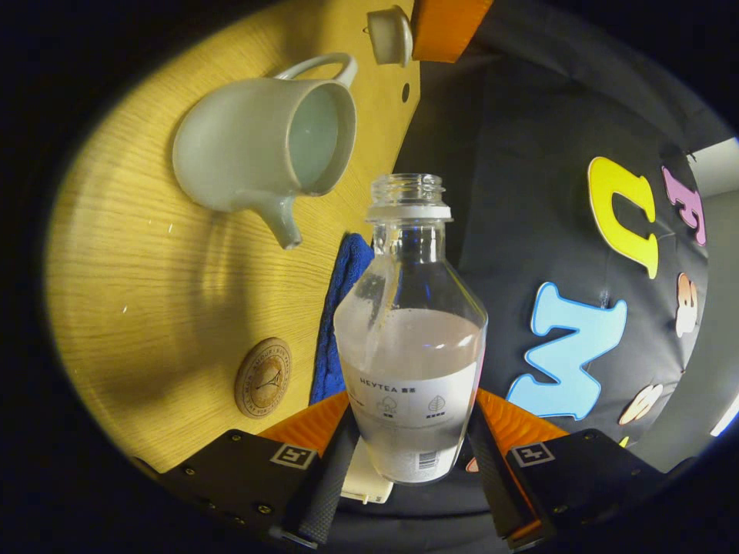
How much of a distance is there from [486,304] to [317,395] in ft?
1.09

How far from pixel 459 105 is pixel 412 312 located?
0.61 meters

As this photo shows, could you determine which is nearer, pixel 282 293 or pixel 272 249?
pixel 272 249

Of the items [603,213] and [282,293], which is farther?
[603,213]

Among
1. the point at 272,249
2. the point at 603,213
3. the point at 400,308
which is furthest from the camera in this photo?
the point at 603,213

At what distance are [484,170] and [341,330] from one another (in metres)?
0.47

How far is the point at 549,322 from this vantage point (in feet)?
1.16

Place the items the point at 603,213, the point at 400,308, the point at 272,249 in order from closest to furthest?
the point at 400,308, the point at 272,249, the point at 603,213

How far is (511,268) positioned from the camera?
1.239 feet

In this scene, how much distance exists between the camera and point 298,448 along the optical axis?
0.07m

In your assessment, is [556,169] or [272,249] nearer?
[272,249]

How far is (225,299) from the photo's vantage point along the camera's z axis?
0.569 feet

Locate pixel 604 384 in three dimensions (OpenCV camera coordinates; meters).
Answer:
(0.537, 0.292, 0.312)

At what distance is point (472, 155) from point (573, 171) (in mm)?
245

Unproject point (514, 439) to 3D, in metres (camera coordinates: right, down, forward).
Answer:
(0.055, 0.076, 0.065)

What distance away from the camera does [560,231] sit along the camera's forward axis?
1.177 feet

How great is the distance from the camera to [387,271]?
89 mm

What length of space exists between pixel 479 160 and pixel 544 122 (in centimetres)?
25.0

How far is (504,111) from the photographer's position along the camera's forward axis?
1.250ft

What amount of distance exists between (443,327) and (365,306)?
2.9 centimetres

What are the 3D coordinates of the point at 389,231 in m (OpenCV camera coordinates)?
(0.007, -0.019, 0.087)

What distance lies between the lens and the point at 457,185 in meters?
0.41

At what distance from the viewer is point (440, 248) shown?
0.289 feet
